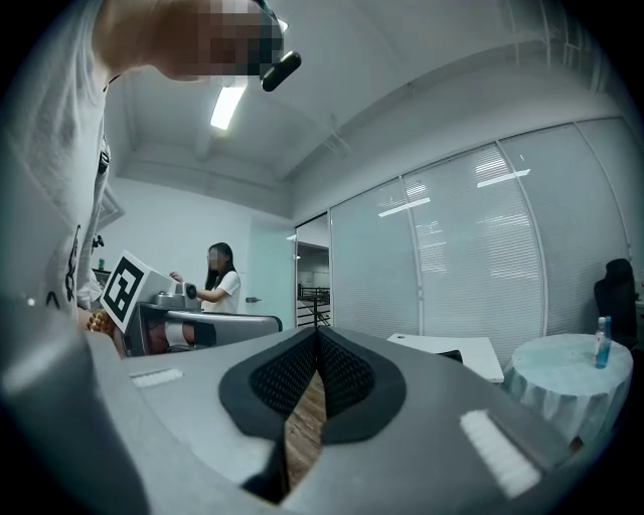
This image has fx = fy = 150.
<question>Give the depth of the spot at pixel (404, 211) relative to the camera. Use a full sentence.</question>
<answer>The estimated depth of the spot at pixel (404, 211) from the camera is 150.7 cm.</answer>
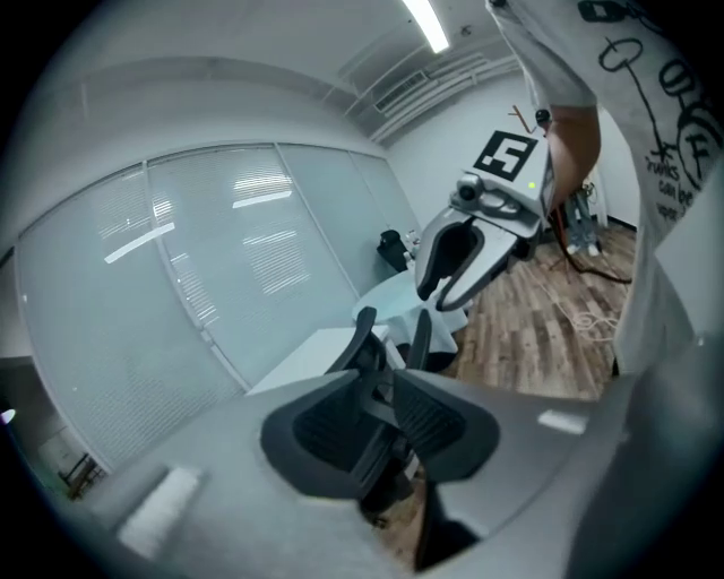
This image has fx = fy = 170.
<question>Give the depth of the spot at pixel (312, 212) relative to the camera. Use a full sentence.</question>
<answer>The estimated depth of the spot at pixel (312, 212) from the camera is 144.6 cm.</answer>
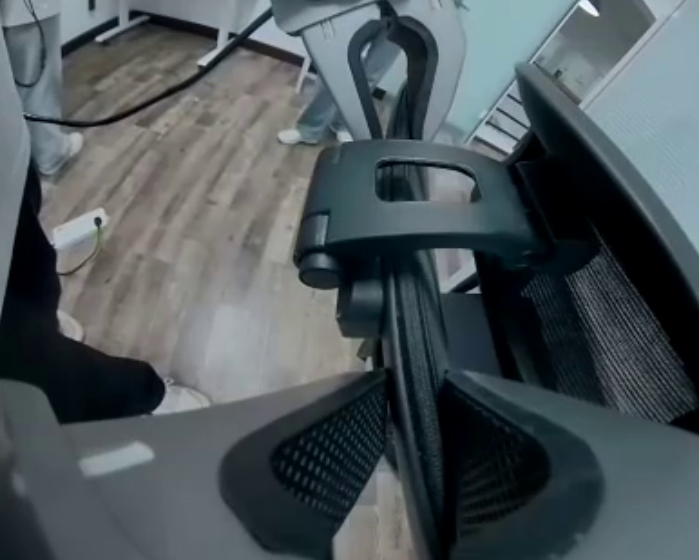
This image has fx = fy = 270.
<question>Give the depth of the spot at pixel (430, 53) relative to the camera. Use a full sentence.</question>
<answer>The estimated depth of the spot at pixel (430, 53) from the camera is 13.5 cm.</answer>
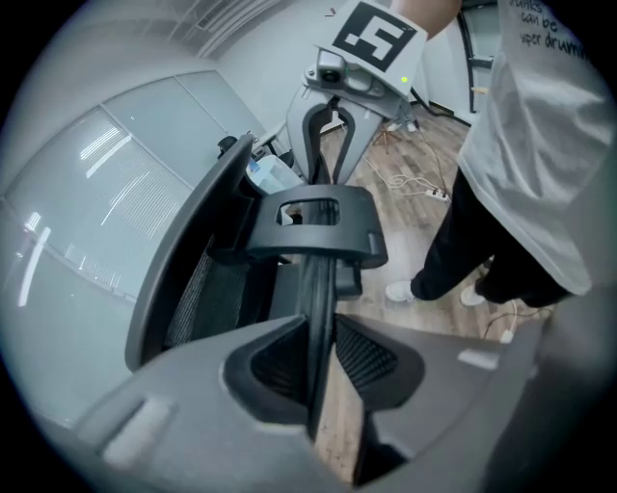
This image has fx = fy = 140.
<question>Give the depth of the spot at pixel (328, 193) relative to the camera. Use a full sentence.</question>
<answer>The estimated depth of the spot at pixel (328, 193) from the camera is 12.5 cm.</answer>
